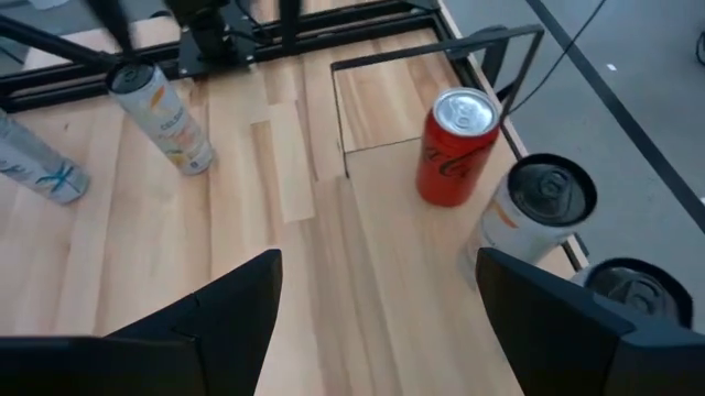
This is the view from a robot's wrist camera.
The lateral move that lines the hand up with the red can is 78 mm to the right.
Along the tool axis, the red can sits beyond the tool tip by 207 mm.
